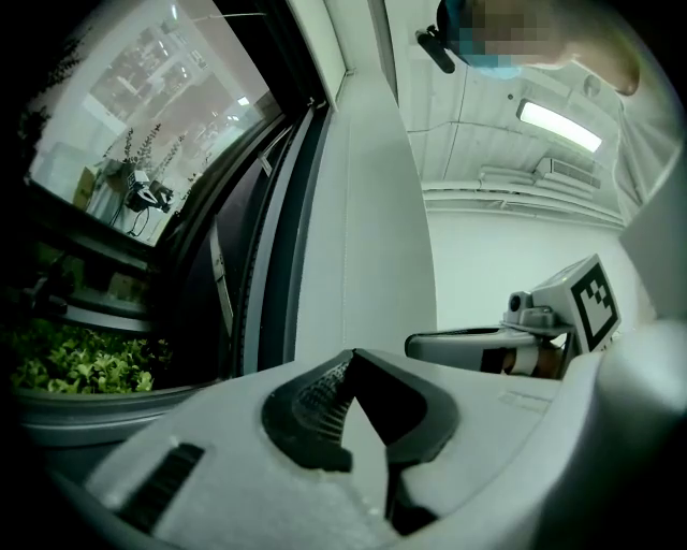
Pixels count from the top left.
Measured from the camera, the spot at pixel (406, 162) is 305mm away.
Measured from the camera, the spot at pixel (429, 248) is 249mm away.
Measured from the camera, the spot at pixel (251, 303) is 217mm away.
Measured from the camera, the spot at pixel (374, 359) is 89mm away.
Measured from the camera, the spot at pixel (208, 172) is 341mm away.
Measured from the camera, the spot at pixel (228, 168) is 338mm away.
